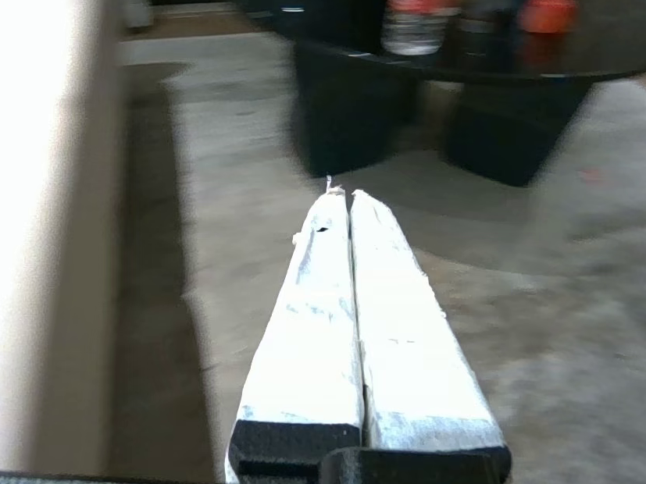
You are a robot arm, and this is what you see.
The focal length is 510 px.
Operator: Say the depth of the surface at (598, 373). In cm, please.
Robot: I'd estimate 89.1 centimetres.
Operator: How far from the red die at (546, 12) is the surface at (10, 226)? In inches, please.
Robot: Around 32.9 inches.
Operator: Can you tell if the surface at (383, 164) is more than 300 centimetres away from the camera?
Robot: no
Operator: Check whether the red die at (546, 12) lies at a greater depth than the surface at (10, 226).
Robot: yes
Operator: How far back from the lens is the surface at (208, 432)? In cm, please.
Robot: It's roughly 76.9 centimetres from the lens.
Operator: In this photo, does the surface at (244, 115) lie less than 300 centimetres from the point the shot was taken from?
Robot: yes
